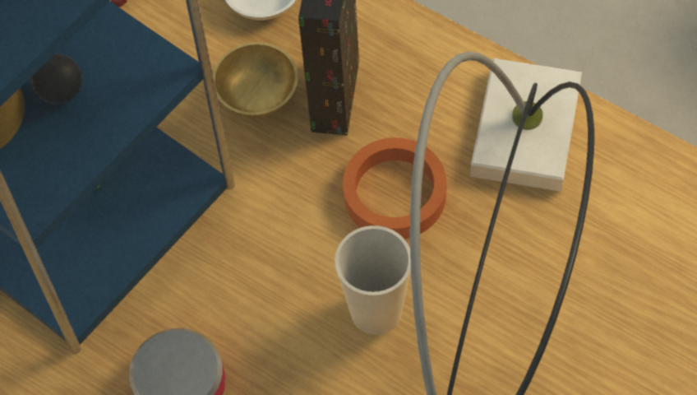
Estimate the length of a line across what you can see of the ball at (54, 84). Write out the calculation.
Physical size ≈ 4.2 cm
Edges: (41, 98), (76, 63)
Apparent size = √((76 - 41)² + (98 - 63)²) = 49 px
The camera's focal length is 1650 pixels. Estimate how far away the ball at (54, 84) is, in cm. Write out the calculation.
Distance from the camera = focal length × physical size / apparent size = 1650 × 4.2 / 49 = 141.4 cm
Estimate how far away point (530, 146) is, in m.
1.594
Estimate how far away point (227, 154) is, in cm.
155.9
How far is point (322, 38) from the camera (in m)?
1.491
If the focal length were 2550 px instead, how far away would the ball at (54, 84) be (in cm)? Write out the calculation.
Distance from the camera = focal length × physical size / apparent size = 2550 × 4.2 / 49 = 218.6 cm
